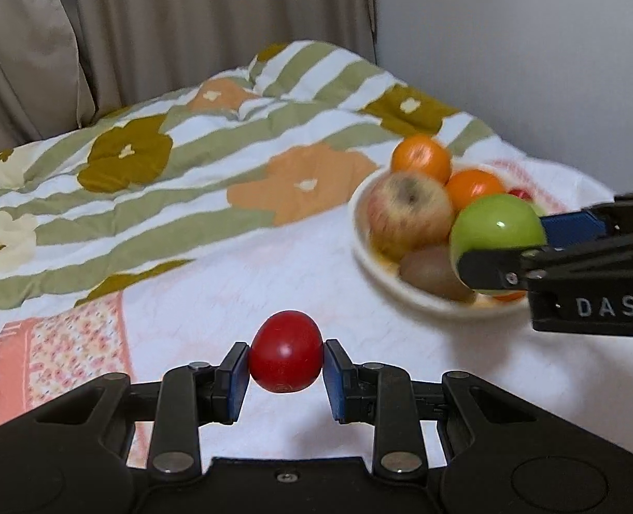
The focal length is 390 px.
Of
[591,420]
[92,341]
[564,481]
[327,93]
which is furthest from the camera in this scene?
[327,93]

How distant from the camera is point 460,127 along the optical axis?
0.754 metres

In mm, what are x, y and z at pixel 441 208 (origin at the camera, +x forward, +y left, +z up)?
(293, -99, 38)

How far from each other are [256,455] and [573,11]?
983 mm

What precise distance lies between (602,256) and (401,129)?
0.788 metres

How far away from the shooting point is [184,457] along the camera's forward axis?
2.40 inches

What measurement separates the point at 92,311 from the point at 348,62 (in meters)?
0.950

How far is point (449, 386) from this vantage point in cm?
9.5

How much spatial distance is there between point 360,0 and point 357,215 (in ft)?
4.060

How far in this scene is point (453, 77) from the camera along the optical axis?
3.502ft

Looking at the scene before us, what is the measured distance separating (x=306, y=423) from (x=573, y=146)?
0.923 metres

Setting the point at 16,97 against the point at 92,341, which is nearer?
the point at 92,341

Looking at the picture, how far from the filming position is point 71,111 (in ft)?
3.049

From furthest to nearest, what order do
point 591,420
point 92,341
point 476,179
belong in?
1. point 476,179
2. point 92,341
3. point 591,420

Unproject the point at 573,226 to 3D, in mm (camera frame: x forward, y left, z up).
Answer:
(170, -136, 17)

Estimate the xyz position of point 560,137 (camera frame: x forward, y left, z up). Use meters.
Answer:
(0.804, -0.621, 0.301)

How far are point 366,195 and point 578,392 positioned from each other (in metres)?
0.254

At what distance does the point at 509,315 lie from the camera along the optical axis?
0.287m

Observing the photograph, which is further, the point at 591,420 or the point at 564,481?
the point at 591,420

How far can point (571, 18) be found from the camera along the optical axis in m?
0.602

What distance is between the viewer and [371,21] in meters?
1.250

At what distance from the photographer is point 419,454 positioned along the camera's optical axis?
6.4cm

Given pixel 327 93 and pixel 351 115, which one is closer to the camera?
pixel 351 115
